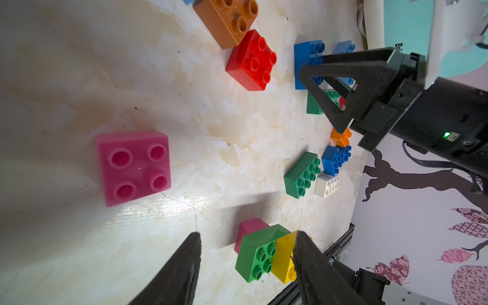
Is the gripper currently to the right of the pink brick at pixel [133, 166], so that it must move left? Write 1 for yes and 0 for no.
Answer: 1
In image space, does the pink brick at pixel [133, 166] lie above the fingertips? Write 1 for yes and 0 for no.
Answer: 1
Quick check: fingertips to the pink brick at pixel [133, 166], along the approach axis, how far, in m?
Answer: 0.009 metres
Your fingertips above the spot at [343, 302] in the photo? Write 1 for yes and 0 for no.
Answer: 1
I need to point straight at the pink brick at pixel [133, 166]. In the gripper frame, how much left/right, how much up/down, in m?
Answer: left 0.056 metres; up 0.041 metres
